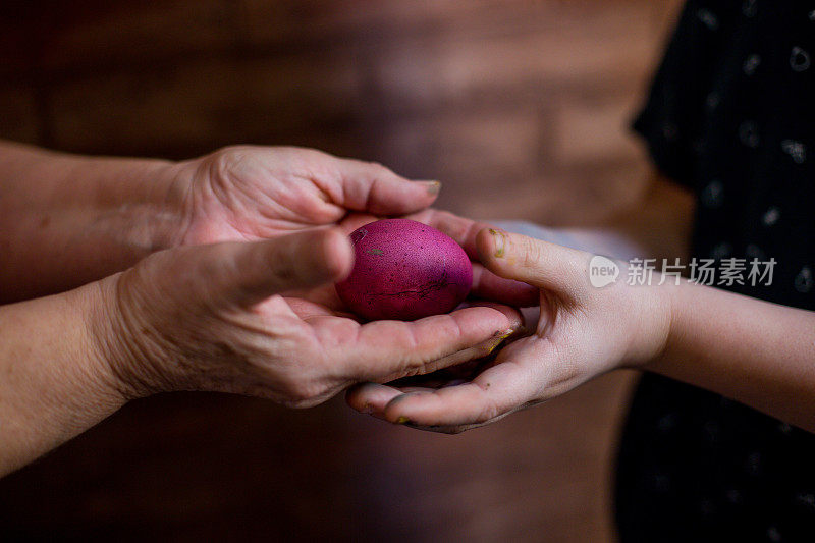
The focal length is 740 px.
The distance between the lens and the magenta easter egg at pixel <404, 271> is thirty centimetres.
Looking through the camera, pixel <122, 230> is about thirty-four centimetres away.
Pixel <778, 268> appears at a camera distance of thirty-one centimetres.
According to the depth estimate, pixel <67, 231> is thirty-four centimetres from the camera.
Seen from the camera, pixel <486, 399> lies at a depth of twenty-six centimetres.
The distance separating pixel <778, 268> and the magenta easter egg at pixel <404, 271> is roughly sixteen centimetres.
